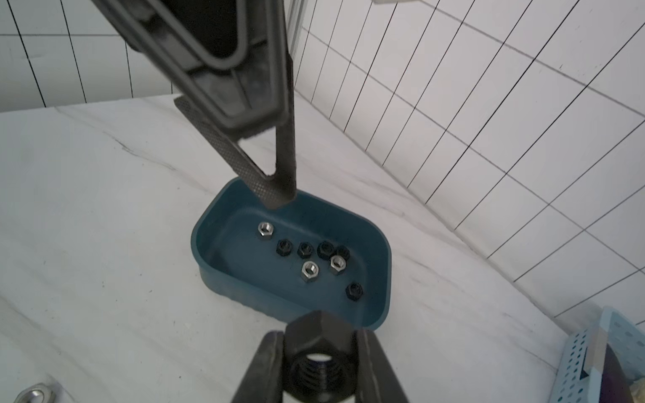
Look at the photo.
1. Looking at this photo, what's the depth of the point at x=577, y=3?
about 0.372m
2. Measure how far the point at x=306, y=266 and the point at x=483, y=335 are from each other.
about 0.285m
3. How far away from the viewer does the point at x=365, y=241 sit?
about 0.445m
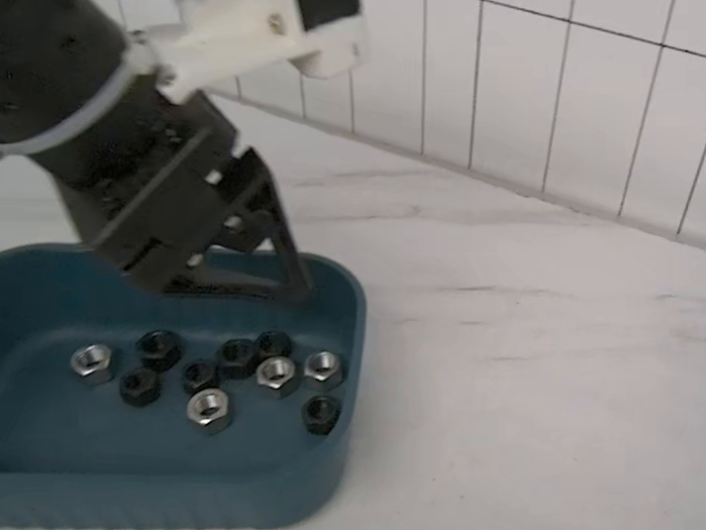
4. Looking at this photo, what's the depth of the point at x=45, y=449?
about 0.441m
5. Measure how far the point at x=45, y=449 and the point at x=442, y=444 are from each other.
about 0.236m
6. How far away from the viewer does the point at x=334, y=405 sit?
about 0.430m
